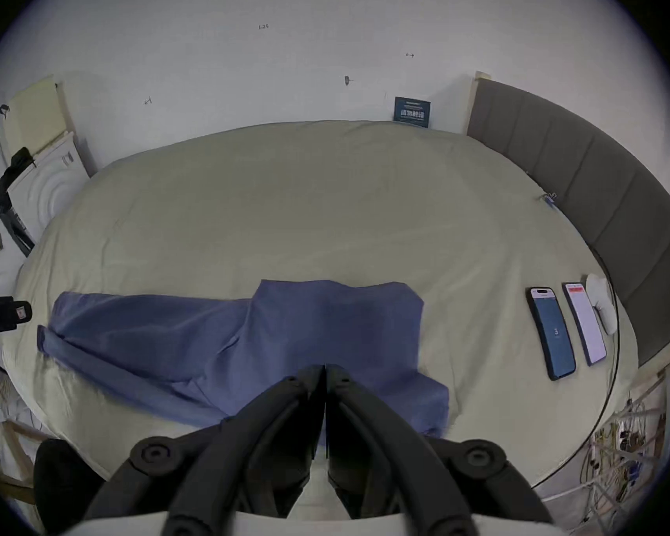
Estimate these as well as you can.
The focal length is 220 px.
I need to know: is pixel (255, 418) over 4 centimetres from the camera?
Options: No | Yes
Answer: Yes
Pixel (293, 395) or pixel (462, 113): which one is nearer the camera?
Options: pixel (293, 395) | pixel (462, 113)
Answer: pixel (293, 395)
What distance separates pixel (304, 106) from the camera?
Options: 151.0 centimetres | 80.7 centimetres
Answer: 80.7 centimetres
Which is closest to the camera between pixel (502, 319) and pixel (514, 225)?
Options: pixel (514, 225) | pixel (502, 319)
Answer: pixel (502, 319)
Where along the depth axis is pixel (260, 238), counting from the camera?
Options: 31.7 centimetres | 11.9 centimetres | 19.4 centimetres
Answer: 31.7 centimetres
